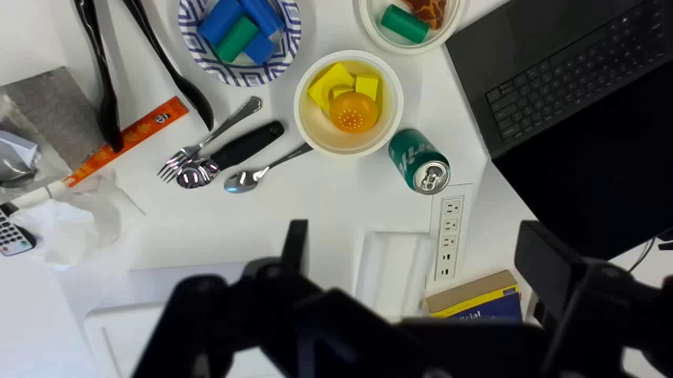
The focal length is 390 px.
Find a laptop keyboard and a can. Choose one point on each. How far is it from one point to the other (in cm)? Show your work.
Laptop keyboard: pixel (545, 93), depth ~ 62.2 cm
Can: pixel (421, 163), depth ~ 53.0 cm
Gap in the image plane ~ 24.9 cm
Depth gap = 62.2 - 53.0 = 9.2 cm
Total distance = sqrt(gap in the image plane**2 + depth gap**2) = sqrt(24.9**2 + 9.2**2) = 26.5 cm
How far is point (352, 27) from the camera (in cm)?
54.5
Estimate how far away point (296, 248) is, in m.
0.131
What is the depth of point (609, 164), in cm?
60.7
